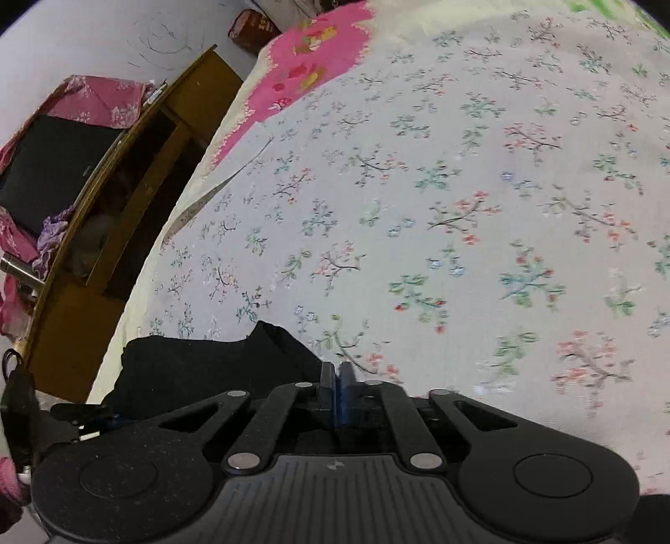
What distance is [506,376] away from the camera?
5.93 inches

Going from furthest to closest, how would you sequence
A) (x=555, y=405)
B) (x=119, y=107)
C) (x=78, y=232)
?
(x=119, y=107) > (x=78, y=232) > (x=555, y=405)

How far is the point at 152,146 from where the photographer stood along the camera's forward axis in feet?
2.450

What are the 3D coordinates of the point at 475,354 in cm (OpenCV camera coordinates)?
(7.9, 3.6, 16.5)

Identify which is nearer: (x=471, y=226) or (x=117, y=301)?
(x=471, y=226)

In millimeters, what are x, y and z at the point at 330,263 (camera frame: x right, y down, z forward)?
(-7, -24, 252)

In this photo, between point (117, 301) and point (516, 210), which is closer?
point (516, 210)

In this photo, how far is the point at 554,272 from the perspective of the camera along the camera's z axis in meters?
0.156

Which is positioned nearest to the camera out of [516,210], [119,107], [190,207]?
[516,210]

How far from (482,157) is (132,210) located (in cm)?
87.1

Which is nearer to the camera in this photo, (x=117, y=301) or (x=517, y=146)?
(x=517, y=146)

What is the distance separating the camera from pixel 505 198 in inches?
7.57

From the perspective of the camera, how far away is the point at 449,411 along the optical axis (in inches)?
2.94

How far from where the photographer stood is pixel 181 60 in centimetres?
109.5

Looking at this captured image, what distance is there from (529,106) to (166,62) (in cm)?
162.5

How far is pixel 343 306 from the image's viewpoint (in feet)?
0.746

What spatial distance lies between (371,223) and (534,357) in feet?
0.526

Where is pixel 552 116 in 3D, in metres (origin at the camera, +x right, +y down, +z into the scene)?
(0.189, -0.156, 0.192)

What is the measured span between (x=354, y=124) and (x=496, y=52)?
207mm

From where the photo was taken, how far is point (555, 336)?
0.470 ft

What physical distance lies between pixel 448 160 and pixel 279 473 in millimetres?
252

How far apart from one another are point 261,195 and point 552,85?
35.5 centimetres

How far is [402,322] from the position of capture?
0.649 ft
